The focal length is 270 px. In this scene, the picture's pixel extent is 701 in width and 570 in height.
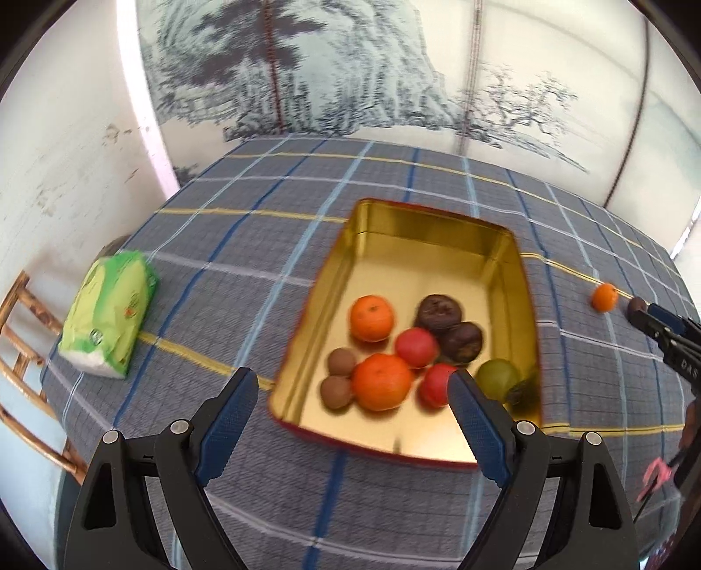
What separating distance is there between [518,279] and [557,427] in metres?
0.142

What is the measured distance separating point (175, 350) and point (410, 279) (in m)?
0.245

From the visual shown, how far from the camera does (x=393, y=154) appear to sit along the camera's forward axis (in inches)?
19.01

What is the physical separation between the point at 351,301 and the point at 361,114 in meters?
0.573

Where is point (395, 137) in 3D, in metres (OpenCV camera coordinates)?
(0.115, -0.416, 0.610)

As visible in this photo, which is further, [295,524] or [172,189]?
[172,189]

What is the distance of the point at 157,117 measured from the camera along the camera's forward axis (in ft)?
1.932

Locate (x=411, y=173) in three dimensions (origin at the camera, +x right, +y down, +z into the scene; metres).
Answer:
(0.104, -0.214, 0.425)

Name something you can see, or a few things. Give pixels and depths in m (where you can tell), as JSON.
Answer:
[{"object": "green tissue pack", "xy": [110, 317]}, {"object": "wooden chair", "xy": [22, 363]}, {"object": "tin", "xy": [307, 333], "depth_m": 0.202}, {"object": "desk", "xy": [246, 245], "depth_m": 0.305}]

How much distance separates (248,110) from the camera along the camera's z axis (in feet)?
1.931

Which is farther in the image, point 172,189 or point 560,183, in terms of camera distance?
point 172,189

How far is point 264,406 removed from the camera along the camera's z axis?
0.623 feet

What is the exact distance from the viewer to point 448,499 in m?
0.142

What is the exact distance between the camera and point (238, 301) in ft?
0.829

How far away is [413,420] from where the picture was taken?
0.183 m

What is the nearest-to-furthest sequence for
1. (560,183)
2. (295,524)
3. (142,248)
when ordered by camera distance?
1. (295,524)
2. (142,248)
3. (560,183)

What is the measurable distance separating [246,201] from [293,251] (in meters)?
0.153

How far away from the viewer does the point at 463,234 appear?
278 millimetres
